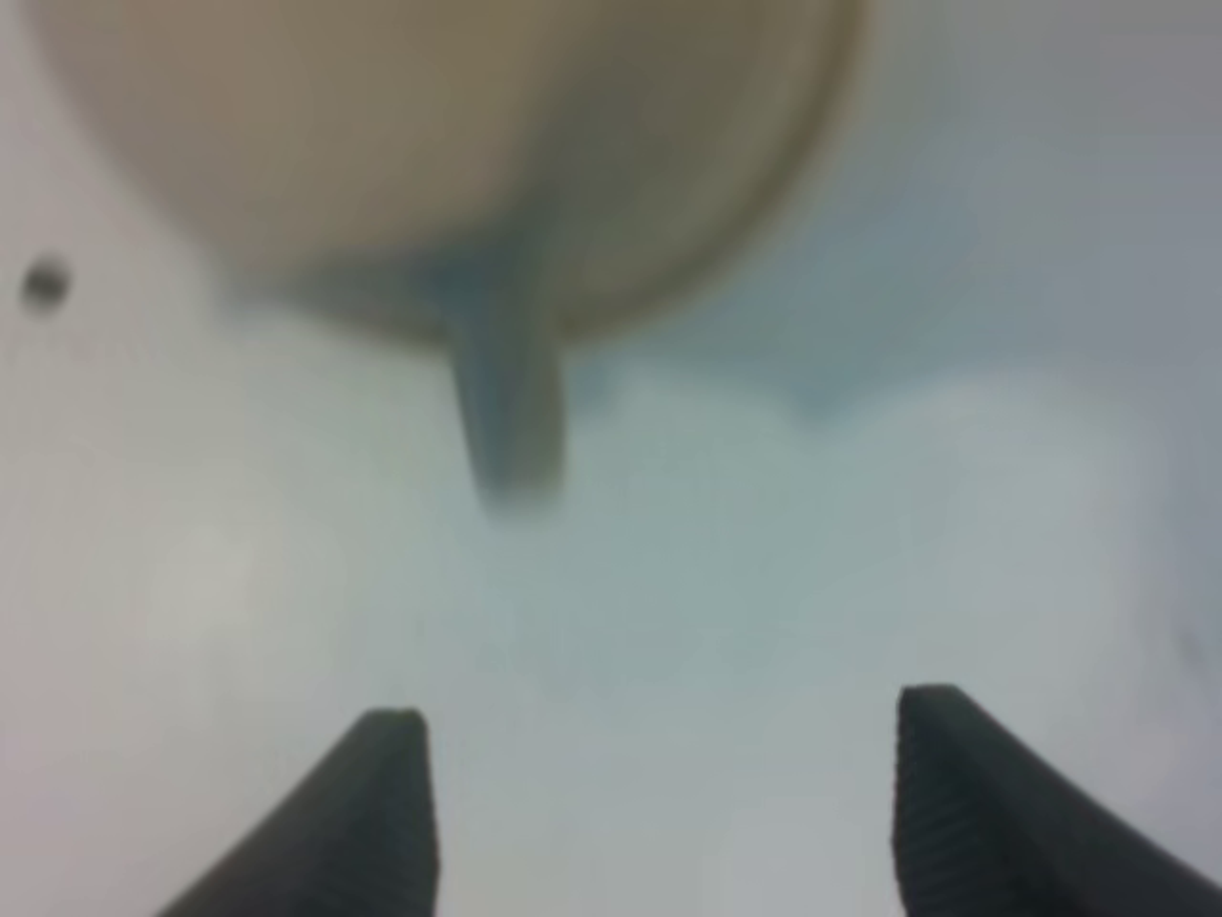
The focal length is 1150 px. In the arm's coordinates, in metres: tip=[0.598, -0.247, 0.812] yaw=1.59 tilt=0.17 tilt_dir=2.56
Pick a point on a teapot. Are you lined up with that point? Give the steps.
Teapot: at (442, 134)
Spot straight below the gripper: (592, 545)
Error right in the image ≈ -0.022 m
Error up in the image ≈ 0.064 m
Image right, in the arm's axes = (cos(yaw), sin(yaw)) = (cos(1.59), sin(1.59)) = (-0.019, 1.000)
Image up, in the arm's axes = (-sin(yaw), cos(yaw)) = (-1.000, -0.019)
Move = error right · image right + error up · image up = -0.022 · (-0.019, 1.000) + 0.064 · (-1.000, -0.019) = (-0.064, -0.023) m
Target = tip + move = (0.598, -0.247) + (-0.064, -0.023) = (0.534, -0.270) m
Distance to move = √((-0.064)² + (-0.023)²) = 0.068 m
Lined up (within 0.02 m)? 0.068 ≥ 0.02, so no
